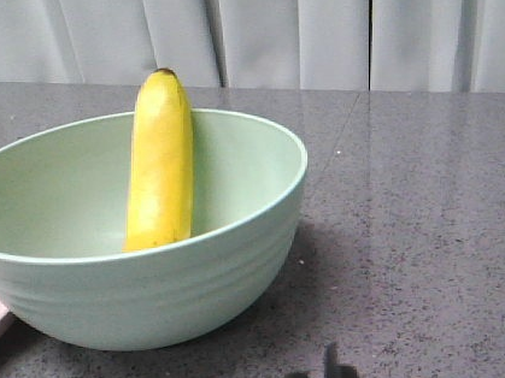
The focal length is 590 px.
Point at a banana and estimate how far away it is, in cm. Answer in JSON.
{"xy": [160, 201], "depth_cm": 36.7}
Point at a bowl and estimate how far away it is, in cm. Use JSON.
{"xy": [34, 216], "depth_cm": 38.2}
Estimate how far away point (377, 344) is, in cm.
34.4
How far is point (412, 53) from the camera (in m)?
0.717
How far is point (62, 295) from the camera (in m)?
0.268
